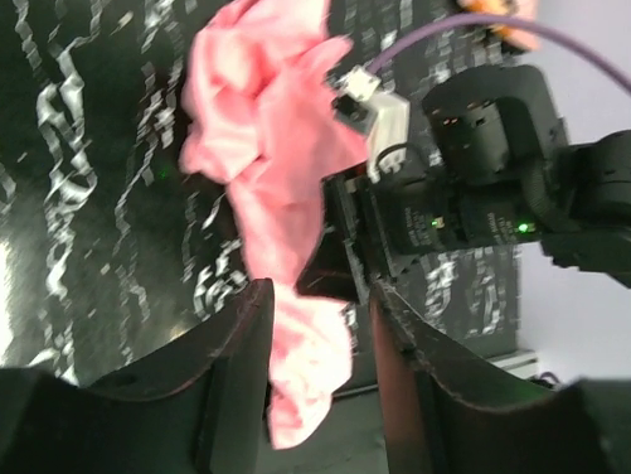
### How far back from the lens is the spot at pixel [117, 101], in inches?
Measured from the camera, the spot at pixel [117, 101] is 13.4 inches away.

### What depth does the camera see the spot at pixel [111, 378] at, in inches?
The spot at pixel [111, 378] is at a depth of 3.0 inches.

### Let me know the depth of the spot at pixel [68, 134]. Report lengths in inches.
The photo places the spot at pixel [68, 134] at a depth of 12.5 inches.

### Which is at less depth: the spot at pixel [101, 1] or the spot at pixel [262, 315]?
Of the spot at pixel [101, 1] and the spot at pixel [262, 315], nearest the camera position is the spot at pixel [262, 315].

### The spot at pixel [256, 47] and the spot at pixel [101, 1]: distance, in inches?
Measured in 3D, the distance from the spot at pixel [256, 47] to the spot at pixel [101, 1] is 4.3 inches.

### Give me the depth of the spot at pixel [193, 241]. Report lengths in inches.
The spot at pixel [193, 241] is at a depth of 15.0 inches.

